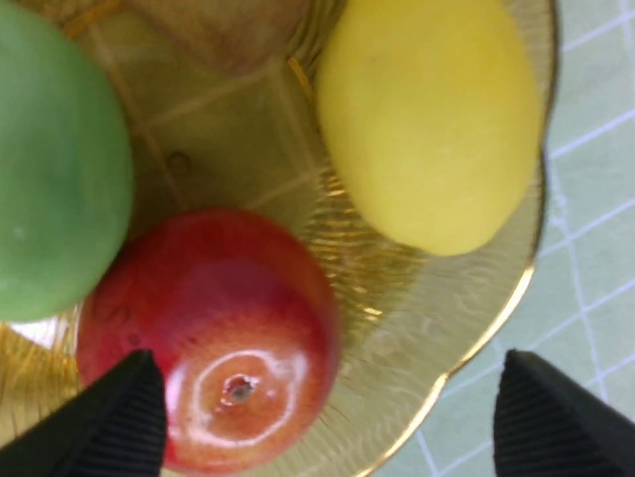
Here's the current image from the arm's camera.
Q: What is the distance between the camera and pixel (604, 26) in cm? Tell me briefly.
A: From the lens, pixel (604, 26) is about 23.9 centimeters away.
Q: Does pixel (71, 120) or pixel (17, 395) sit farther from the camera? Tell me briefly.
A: From the camera's viewpoint, the farther of pixel (71, 120) and pixel (17, 395) is pixel (17, 395).
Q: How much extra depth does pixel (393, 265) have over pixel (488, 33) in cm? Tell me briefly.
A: The difference in camera distance, pixel (393, 265) minus pixel (488, 33), is 7.3 centimeters.
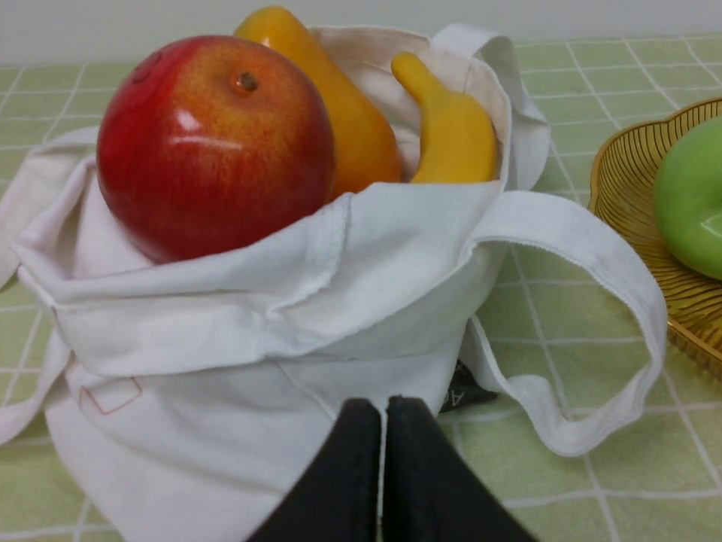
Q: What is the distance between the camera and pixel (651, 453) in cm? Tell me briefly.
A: From the lens, pixel (651, 453) is about 27.5 centimeters away.
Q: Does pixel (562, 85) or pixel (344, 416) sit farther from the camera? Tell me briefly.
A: From the camera's viewpoint, the farther of pixel (562, 85) and pixel (344, 416) is pixel (562, 85).
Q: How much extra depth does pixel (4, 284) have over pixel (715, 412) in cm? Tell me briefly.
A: The difference in camera distance, pixel (4, 284) minus pixel (715, 412), is 7.0 centimeters.
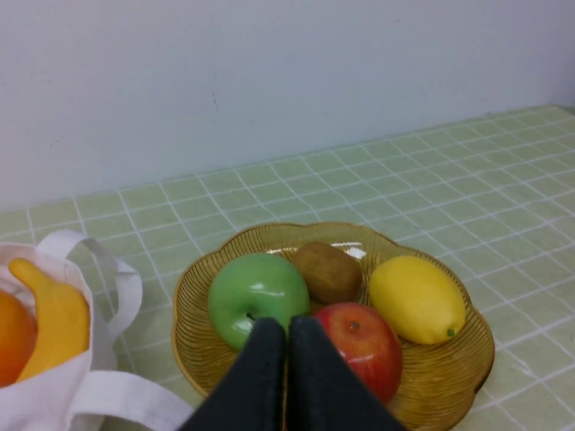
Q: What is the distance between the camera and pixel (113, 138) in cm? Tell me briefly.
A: From the lens, pixel (113, 138) is about 61.4 centimeters away.
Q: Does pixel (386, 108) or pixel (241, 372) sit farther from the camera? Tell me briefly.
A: From the camera's viewpoint, the farther of pixel (386, 108) and pixel (241, 372) is pixel (386, 108).
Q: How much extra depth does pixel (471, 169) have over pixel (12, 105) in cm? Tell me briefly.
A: The difference in camera distance, pixel (471, 169) minus pixel (12, 105), is 20.3 centimeters.
